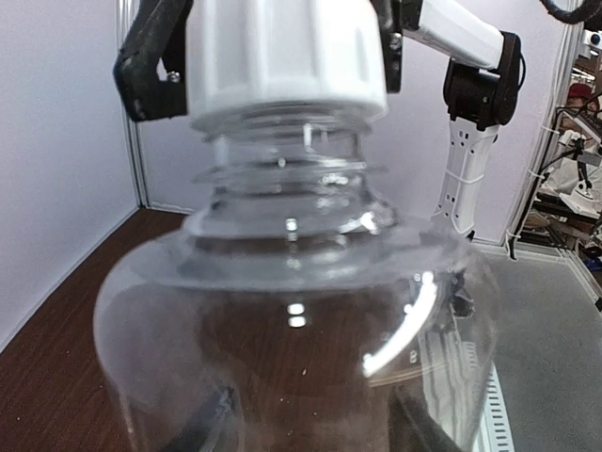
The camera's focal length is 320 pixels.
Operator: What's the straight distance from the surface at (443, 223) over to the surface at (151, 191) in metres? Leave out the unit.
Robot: 0.757
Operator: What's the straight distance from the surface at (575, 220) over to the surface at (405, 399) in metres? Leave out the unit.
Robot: 1.387
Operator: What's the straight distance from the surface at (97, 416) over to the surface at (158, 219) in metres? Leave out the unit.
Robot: 0.522
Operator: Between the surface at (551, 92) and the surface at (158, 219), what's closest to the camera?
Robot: surface at (551, 92)
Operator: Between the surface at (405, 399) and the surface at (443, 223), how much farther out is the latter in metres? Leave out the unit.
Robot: 0.403
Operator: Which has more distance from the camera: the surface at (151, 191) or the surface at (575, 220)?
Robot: surface at (575, 220)
